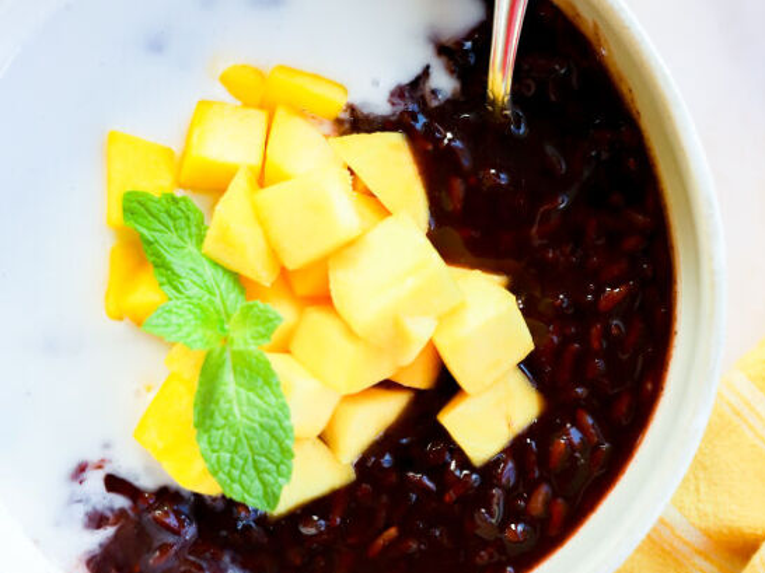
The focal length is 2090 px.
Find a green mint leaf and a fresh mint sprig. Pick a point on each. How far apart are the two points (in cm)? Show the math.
Green mint leaf: pixel (244, 426), depth: about 43.9 cm
Fresh mint sprig: pixel (227, 343), depth: about 44.5 cm
Offset in the image plane: about 1.7 cm
Depth offset = 44.5 - 43.9 = 0.6 cm
Total distance = sqrt(offset in the image plane^2 + depth offset^2) = sqrt(1.7^2 + 0.6^2) = 1.8 cm
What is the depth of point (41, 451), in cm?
46.1
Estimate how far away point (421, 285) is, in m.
0.44
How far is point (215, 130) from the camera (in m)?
0.46
